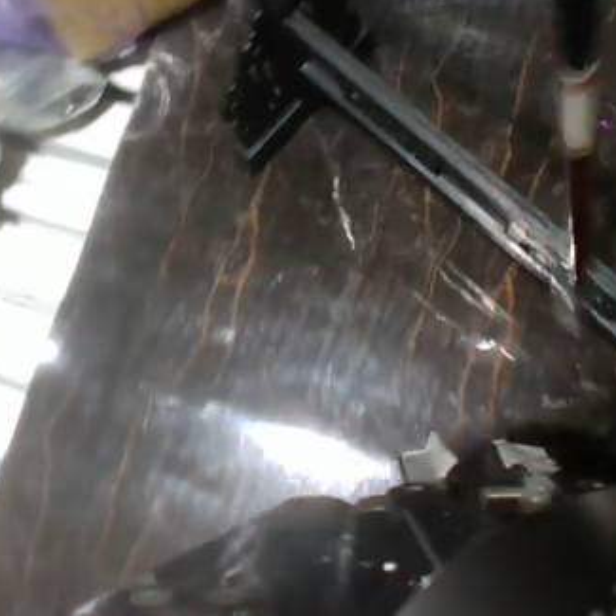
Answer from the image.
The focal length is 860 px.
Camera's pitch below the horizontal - 79 deg
